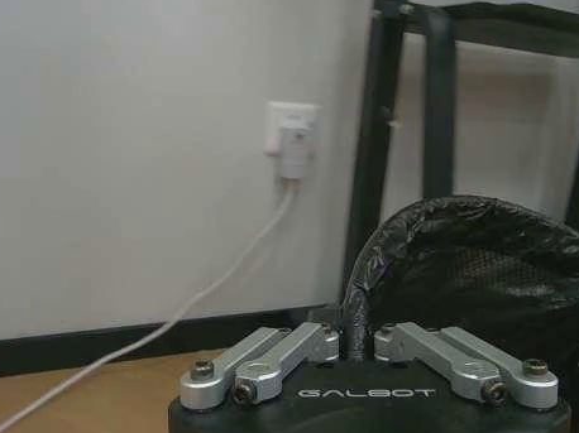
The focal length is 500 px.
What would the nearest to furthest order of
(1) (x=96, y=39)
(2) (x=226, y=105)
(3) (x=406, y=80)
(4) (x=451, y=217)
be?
(4) (x=451, y=217)
(1) (x=96, y=39)
(2) (x=226, y=105)
(3) (x=406, y=80)

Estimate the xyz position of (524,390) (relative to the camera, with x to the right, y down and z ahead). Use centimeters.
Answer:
(6.0, 4.4, 12.2)

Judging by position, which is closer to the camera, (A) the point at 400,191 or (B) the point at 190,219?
(B) the point at 190,219

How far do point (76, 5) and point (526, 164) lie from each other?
2.886ft

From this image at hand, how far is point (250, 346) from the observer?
0.160 m

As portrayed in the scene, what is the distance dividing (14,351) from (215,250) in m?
0.329

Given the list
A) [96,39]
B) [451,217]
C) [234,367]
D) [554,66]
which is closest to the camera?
[234,367]

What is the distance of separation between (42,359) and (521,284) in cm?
74.6

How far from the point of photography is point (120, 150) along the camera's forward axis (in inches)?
29.23

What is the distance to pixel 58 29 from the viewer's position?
0.671 meters

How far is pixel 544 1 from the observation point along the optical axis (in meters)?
0.913

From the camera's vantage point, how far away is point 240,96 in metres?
0.777

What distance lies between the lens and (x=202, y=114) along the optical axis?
76.5cm

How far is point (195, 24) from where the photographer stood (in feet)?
2.373

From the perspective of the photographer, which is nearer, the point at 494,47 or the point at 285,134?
the point at 285,134

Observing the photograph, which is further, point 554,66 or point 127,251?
point 554,66

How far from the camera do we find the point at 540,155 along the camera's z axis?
1025 millimetres

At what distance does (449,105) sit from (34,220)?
1.950 ft

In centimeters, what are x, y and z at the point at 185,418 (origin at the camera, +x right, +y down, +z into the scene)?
(-2.5, 4.9, 12.4)

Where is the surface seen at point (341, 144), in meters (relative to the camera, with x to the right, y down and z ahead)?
(0.093, -0.126, 0.859)

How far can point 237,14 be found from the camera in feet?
2.421

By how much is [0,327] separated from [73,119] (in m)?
0.330

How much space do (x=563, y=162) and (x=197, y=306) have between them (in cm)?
83.0
